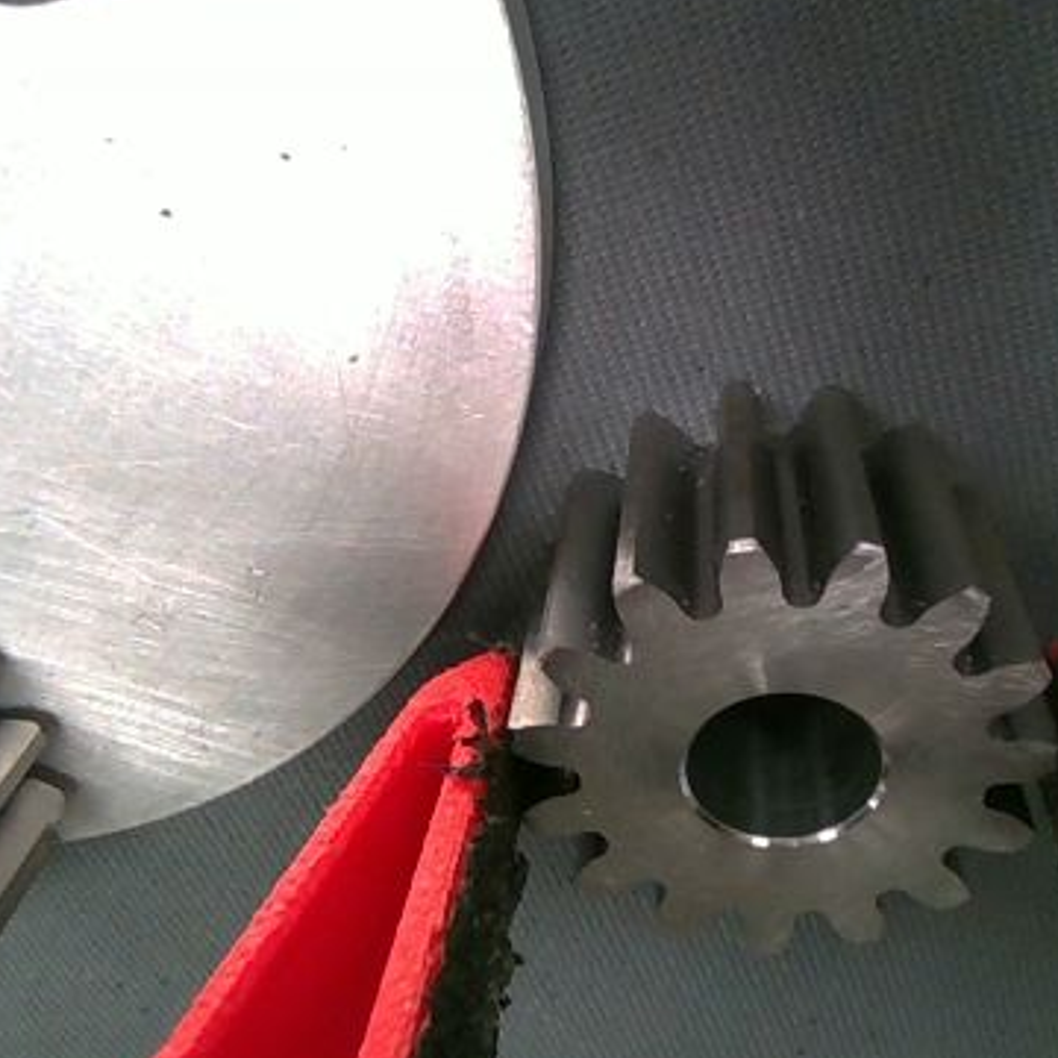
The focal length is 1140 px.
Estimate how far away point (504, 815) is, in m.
0.08
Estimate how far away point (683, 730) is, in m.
0.08
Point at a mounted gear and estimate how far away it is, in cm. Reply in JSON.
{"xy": [783, 674], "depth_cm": 8.0}
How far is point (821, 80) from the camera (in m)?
0.09
